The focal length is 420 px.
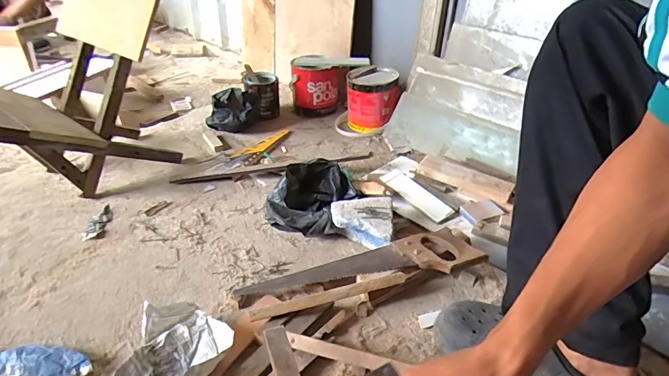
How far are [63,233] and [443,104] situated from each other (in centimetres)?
96.5

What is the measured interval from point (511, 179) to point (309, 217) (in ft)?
1.536

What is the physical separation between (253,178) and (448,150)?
0.510 metres

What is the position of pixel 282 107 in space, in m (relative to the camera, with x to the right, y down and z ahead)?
(-0.173, -0.268, 1.416)

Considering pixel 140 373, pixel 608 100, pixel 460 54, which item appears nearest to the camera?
pixel 608 100

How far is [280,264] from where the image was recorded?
805 mm

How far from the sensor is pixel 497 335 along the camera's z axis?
0.336 metres

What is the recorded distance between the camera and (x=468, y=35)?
1.166 m

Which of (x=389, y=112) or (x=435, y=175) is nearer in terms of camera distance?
(x=435, y=175)

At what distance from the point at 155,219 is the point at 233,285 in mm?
269

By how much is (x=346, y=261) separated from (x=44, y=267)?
55.5cm

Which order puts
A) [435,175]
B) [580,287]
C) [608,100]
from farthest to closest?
[435,175]
[608,100]
[580,287]

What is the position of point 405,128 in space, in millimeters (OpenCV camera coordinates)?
(200, -168, 1203)

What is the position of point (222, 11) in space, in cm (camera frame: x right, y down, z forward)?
(-56.1, -88.5, 212.2)

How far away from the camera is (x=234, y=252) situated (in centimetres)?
83.0

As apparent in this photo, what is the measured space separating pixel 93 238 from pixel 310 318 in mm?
484

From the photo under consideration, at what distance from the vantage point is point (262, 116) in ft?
4.331

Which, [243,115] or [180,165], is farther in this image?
[243,115]

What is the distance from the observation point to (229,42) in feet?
7.311

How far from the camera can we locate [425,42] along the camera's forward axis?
1250 mm

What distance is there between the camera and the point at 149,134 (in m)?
1.198

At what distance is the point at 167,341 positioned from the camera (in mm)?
621

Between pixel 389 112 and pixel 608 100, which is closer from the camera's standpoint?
pixel 608 100
